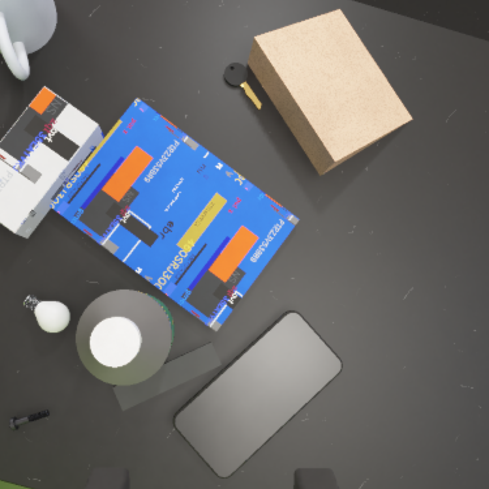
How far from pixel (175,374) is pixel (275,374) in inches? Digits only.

4

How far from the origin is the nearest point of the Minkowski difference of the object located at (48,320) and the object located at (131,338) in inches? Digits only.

1

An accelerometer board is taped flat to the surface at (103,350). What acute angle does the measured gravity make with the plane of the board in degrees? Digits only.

90

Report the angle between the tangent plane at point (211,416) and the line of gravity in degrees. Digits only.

90

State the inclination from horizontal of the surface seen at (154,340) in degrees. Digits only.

54

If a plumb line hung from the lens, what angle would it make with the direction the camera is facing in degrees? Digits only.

10

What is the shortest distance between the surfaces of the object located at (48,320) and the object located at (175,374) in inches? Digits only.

3

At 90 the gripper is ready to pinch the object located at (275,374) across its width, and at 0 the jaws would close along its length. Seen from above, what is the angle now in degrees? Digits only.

42

